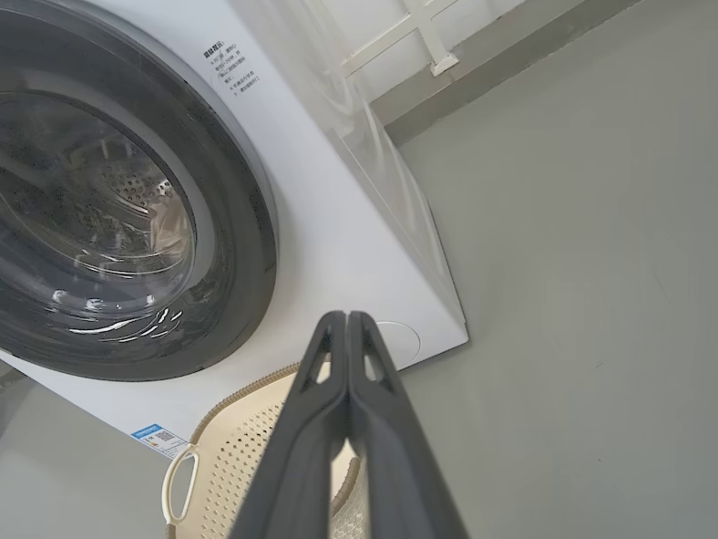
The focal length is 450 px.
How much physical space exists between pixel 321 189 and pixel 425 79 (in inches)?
31.14

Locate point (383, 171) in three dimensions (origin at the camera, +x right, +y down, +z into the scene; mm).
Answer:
(32, -131, 593)

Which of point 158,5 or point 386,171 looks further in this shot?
point 386,171

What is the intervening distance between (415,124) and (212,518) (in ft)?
3.004

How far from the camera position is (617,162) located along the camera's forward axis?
69.1cm

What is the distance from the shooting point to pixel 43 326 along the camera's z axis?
1.767 feet

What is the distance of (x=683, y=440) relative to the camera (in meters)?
0.410

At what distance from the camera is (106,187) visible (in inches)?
21.02

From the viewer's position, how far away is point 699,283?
19.49 inches

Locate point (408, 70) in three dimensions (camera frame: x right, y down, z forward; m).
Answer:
(0.126, -0.507, 1.127)

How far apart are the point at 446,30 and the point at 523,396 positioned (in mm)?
990

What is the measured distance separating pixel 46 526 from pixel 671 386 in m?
1.161

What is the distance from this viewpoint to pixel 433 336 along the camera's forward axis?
58.2 centimetres

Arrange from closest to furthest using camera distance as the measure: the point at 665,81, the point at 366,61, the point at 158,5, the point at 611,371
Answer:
the point at 158,5
the point at 611,371
the point at 665,81
the point at 366,61

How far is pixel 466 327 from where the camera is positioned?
0.637 m

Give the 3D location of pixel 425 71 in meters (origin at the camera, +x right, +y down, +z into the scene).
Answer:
(0.168, -0.498, 1.117)

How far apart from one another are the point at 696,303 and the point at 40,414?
5.608 ft

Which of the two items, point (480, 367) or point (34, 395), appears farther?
point (34, 395)

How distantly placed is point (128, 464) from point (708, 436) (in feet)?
3.140

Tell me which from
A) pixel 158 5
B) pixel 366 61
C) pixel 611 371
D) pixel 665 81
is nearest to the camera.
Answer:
pixel 158 5

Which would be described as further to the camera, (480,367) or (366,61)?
(366,61)

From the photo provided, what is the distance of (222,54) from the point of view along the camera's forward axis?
36.4cm

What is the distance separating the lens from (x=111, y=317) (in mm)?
552
